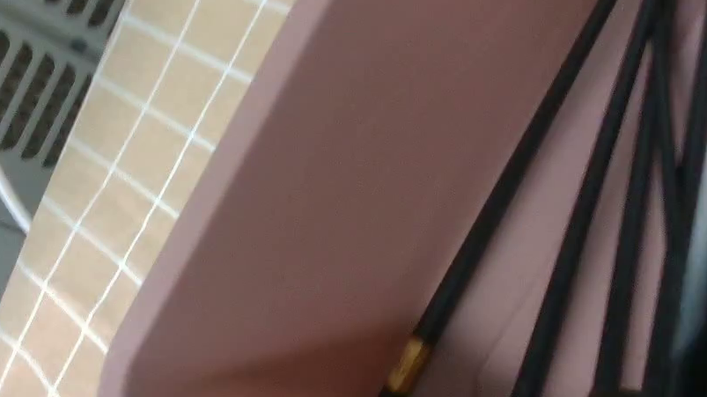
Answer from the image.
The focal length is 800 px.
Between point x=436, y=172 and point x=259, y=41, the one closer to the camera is point x=436, y=172.
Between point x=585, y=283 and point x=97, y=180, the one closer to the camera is point x=585, y=283.
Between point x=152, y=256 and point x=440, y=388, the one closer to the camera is point x=440, y=388.
